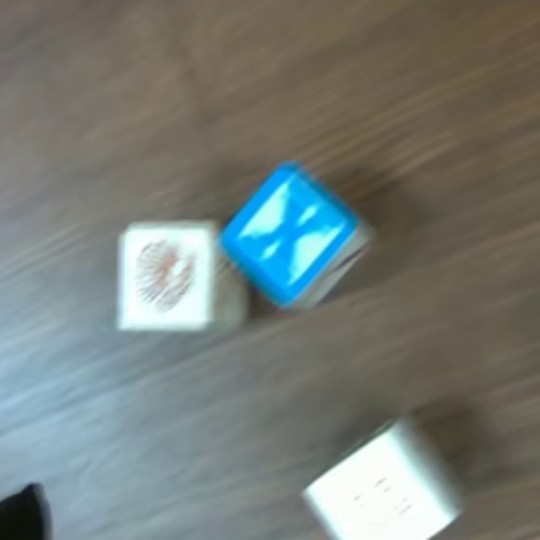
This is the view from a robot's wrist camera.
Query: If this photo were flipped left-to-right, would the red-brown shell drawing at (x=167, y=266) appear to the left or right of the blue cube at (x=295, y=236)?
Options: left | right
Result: right
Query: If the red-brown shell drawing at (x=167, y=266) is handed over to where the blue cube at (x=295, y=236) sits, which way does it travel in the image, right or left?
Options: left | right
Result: right
